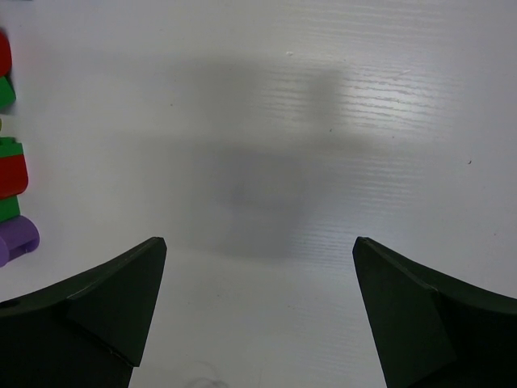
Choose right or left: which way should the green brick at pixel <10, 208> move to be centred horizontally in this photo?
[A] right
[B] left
[A]
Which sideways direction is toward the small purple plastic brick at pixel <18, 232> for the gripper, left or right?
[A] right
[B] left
[B]
